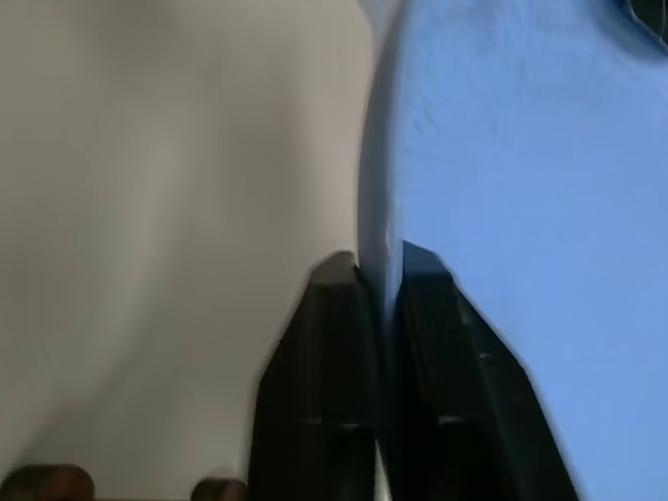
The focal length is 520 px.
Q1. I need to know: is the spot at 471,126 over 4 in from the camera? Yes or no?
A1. Yes

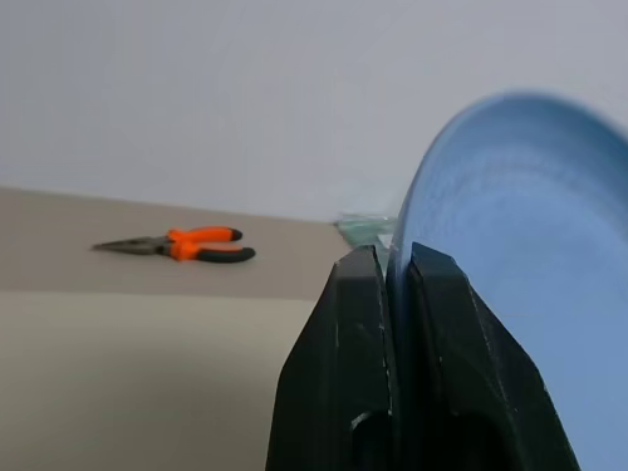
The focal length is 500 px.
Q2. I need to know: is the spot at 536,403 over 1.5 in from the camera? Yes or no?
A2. Yes

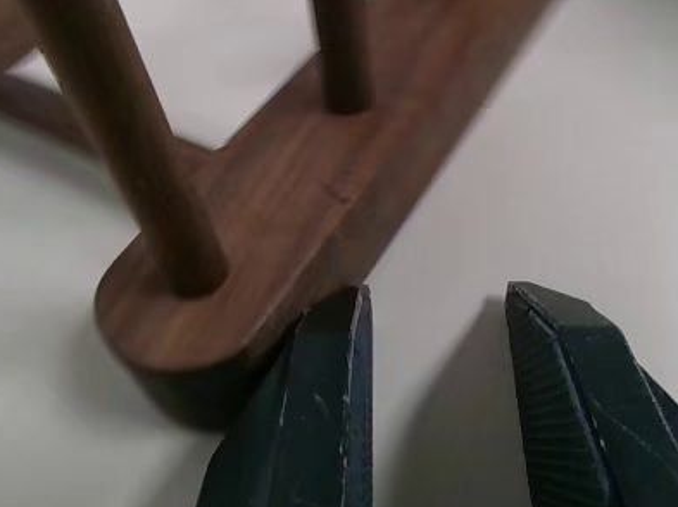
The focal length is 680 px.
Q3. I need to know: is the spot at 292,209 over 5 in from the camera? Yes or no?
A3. No

